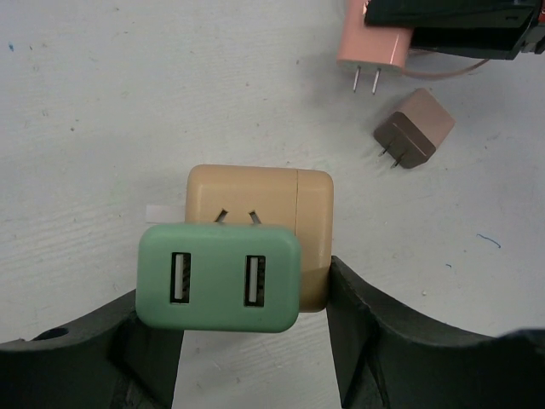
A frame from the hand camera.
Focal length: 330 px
* **further back: the surface at 481,156 or the surface at 286,303:** the surface at 481,156
* **3D dist the surface at 286,303 to the surface at 518,371:** 0.050 metres
* **depth at the surface at 126,161:** 0.212 metres
